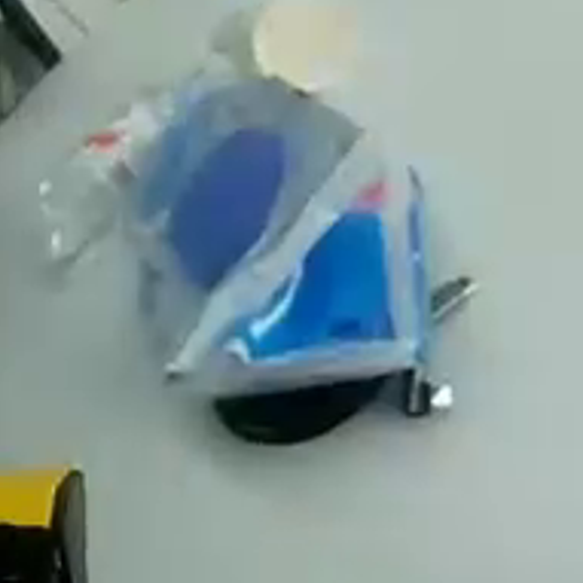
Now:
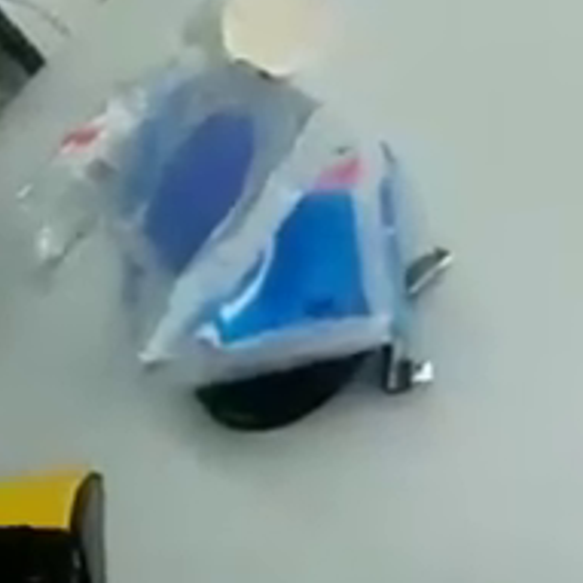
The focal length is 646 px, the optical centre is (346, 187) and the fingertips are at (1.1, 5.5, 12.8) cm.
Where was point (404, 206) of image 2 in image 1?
[430, 231]
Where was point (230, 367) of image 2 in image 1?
[252, 382]
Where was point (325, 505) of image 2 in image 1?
[340, 525]
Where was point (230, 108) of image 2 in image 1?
[262, 124]
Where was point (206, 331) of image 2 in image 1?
[235, 346]
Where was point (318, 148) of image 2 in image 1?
[356, 173]
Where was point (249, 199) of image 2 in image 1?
[286, 219]
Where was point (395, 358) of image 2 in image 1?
[416, 381]
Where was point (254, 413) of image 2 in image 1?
[273, 427]
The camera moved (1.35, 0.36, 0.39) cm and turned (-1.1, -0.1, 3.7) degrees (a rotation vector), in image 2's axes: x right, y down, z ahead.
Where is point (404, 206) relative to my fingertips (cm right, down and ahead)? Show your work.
Same point in image 1: (430, 231)
Lens distortion: small
With the camera's turn undone = (430, 231) rotated by (1.1, 0.1, -3.7) degrees = (433, 213)
Disparity in x = 433 - 404 = 29 px
Pixels from centre = 433 - 346 = 87 px
Depth = (focal length * move right - pixels from centre * move ahead) / disparity = (646 * 1.35 - 87 * 0.39) / 29 = (872.1 - 33.93) / 29 = 838.17 / 29 = 28.9 cm
Right of the camera = (x - centre x) * depth / focal length = (404 - 346) * 28.9 / 646 = 2.6 cm
Down from the camera = (y - centre y) * depth / focal length = (206 - 187) * 28.9 / 646 = 0.9 cm
Offset = (right, down, depth) - fingertips = (2.6, 0.9, 28.9) - (1.1, 5.5, 12.8) = (1.5, -4.6, 16.1) cm
Between the fingers? no
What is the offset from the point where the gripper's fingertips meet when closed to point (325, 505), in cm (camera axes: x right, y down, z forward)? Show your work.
Same point in image 1: (340, 525)
Lens distortion: too large to triangulate
Estimated depth ≈ 21.0 cm
Right of the camera ≈ -0.8 cm
Down from the camera ≈ 11.3 cm
Offset = (right, down, depth) - fingertips = (-0.8, 11.3, 21.0) - (1.1, 5.5, 12.8) = (-1.9, 5.8, 8.2) cm
Between the fingers? no
